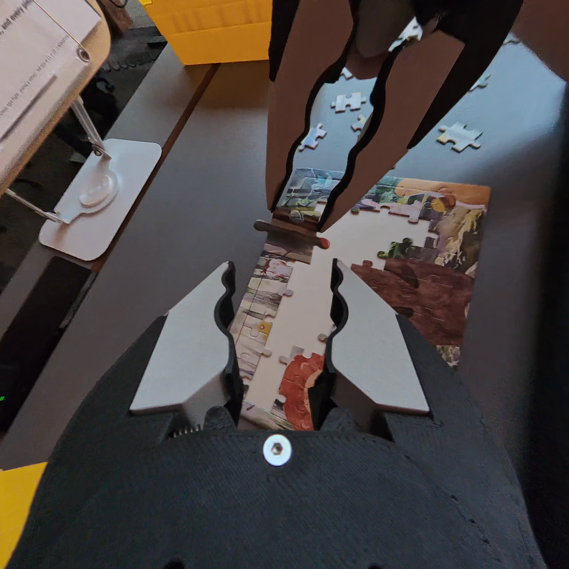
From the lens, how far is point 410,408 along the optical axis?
6.1 centimetres

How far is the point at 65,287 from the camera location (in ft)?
1.173

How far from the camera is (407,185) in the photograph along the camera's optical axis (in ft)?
0.887

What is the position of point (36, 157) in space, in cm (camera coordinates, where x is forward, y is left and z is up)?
(192.6, 200.5, 102.5)

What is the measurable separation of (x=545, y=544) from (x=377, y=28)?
1.036 ft

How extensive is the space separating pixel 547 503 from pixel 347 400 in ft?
0.685

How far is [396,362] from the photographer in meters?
0.073

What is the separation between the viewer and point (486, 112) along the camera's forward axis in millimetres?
275

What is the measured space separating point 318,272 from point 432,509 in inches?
8.99

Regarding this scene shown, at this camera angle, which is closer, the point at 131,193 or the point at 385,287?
the point at 385,287

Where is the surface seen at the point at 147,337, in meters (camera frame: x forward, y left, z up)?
(0.083, 0.048, -0.018)

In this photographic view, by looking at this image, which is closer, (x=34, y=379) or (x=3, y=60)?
(x=3, y=60)

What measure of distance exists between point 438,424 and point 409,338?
2.9 centimetres

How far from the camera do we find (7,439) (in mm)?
300

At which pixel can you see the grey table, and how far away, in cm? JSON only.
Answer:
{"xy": [191, 191], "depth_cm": 35.6}

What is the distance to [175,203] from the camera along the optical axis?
35.5 cm

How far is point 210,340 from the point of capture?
0.268 ft

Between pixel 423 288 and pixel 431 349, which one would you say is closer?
pixel 431 349
